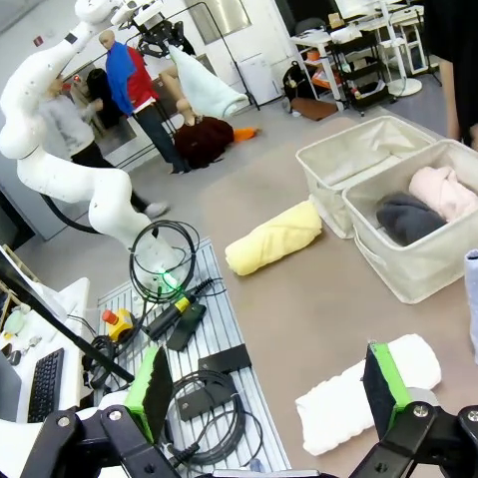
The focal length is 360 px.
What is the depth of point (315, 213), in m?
0.777
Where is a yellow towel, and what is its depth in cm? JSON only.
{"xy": [295, 228], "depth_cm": 77.5}
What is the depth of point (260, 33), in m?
3.947
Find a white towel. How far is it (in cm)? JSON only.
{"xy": [333, 410], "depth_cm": 45.7}
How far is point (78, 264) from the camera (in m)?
3.210
